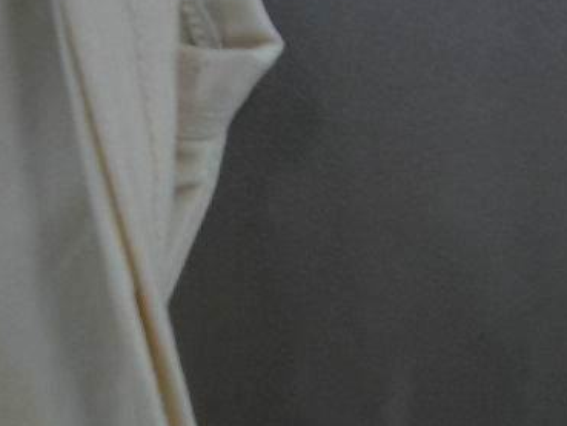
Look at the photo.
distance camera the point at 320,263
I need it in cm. 15.4 cm
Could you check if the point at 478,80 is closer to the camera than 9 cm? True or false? false
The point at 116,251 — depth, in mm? 133 mm
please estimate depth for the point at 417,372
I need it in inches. 6.3 in
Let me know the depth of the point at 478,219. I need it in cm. 16.0 cm
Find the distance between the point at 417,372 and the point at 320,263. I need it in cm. 3.4 cm
